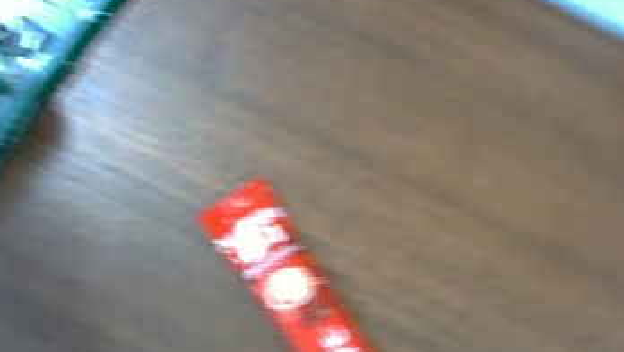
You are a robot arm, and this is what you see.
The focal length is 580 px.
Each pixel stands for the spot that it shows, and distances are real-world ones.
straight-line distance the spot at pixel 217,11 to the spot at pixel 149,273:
13 centimetres
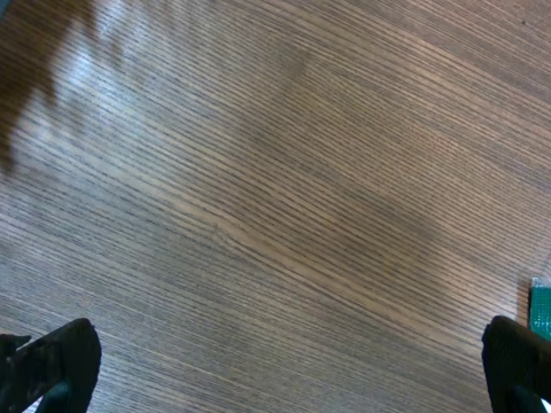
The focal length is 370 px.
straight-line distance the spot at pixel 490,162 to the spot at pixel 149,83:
17 centimetres
